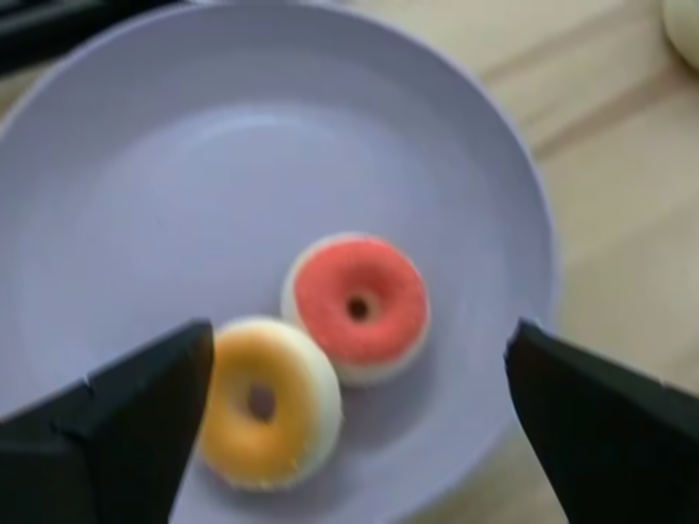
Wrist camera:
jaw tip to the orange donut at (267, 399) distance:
4.8cm
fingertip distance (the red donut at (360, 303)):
4.4cm
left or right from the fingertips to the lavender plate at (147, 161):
Left
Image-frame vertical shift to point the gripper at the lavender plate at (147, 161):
Up
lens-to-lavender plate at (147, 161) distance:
18.3cm
